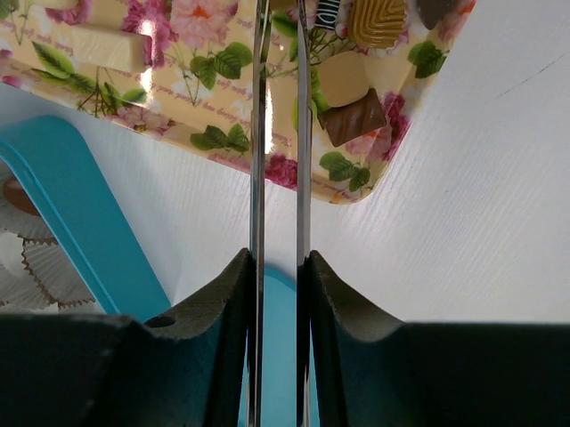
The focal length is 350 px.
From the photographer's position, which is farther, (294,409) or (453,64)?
(294,409)

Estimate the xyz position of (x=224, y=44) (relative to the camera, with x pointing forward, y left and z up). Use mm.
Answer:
(194, 34, 95)

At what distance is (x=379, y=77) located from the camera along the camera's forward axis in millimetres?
198

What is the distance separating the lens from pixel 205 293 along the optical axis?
94 millimetres

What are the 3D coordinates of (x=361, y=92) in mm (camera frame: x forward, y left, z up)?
(193, -41, 67)

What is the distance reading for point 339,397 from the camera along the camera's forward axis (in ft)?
0.208

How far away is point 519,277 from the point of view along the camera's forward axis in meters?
0.256

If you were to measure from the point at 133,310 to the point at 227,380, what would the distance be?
0.650 feet

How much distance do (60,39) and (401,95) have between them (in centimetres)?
19.9

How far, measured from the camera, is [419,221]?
0.240 m

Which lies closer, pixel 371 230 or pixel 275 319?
pixel 371 230

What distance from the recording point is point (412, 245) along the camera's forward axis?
24.9cm

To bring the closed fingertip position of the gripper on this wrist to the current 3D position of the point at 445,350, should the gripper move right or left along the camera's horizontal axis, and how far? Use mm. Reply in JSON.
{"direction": "right", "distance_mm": 18}

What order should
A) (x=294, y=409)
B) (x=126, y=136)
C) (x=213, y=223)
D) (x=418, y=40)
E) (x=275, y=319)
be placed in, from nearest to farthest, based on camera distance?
(x=418, y=40) → (x=126, y=136) → (x=213, y=223) → (x=275, y=319) → (x=294, y=409)

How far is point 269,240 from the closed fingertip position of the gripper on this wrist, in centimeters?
10.6

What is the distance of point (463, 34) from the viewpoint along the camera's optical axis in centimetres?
18.8

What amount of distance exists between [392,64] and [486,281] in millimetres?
175

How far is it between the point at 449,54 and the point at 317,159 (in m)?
0.094

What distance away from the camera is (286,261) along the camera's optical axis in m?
0.262

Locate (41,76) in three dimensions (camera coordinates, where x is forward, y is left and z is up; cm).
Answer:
(20.6, 14.6, 8.2)

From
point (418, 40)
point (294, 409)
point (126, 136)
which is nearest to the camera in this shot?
point (418, 40)

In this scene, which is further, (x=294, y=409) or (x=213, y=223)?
(x=294, y=409)

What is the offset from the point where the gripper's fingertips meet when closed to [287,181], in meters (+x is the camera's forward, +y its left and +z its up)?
(0.069, -0.003, 0.037)

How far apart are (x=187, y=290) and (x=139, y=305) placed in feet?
0.138

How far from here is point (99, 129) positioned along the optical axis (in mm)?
225

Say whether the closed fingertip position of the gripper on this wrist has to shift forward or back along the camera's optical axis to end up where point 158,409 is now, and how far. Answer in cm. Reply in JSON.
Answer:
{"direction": "back", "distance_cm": 10.8}

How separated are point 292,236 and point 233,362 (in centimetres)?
17.7
